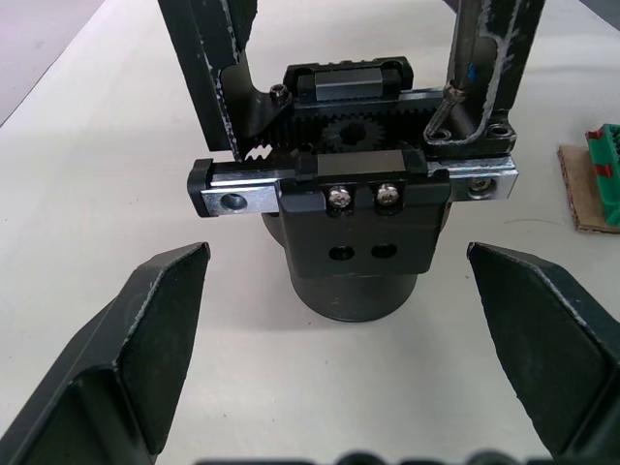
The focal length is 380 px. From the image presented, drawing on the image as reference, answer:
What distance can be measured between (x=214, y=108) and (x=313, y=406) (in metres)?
0.089

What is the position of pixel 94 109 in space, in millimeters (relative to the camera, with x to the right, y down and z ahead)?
(-136, -76, 238)

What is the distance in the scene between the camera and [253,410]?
11.6 centimetres

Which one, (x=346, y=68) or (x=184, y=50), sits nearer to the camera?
(x=184, y=50)

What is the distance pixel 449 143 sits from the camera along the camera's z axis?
8.5 centimetres

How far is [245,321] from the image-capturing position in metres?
0.136

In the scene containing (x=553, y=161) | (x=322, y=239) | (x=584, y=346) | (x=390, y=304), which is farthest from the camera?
(x=553, y=161)

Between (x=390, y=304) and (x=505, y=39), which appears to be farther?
(x=390, y=304)

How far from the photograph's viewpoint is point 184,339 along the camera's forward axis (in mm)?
83

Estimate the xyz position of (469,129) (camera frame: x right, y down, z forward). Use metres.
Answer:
(0.035, -0.022, 0.083)

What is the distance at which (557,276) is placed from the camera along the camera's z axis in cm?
7.3

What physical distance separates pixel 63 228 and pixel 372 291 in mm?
145

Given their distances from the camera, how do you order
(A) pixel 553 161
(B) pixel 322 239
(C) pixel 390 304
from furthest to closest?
(A) pixel 553 161
(C) pixel 390 304
(B) pixel 322 239

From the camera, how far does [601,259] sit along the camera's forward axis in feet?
0.445

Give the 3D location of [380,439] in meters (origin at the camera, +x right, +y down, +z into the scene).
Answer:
(0.020, 0.059, 0.107)

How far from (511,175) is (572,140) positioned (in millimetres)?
127

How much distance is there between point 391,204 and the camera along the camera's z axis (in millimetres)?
84

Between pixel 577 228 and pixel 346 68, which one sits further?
pixel 577 228

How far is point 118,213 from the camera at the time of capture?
0.174 m

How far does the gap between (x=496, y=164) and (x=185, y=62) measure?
2.77 inches

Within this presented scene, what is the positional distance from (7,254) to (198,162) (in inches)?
5.29

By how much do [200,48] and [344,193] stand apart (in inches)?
1.58

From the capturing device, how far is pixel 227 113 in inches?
3.31
